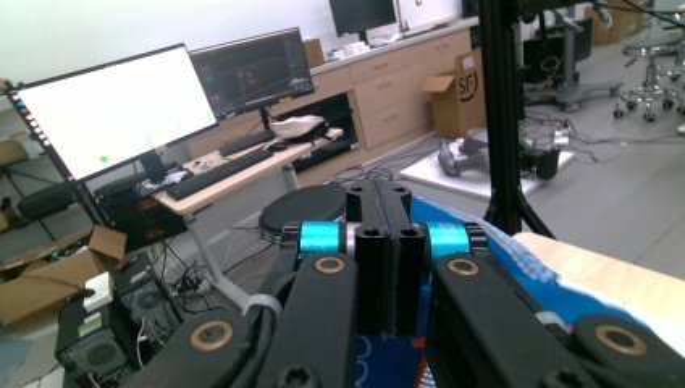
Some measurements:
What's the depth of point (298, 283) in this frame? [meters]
Approximately 0.066 m.
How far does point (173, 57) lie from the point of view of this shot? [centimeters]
Approximately 144.7 cm.
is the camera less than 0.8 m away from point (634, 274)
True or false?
True.
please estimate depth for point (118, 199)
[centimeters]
Approximately 237.6 cm.
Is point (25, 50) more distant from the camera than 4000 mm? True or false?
False.
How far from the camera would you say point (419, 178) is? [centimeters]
Approximately 240.8 cm.
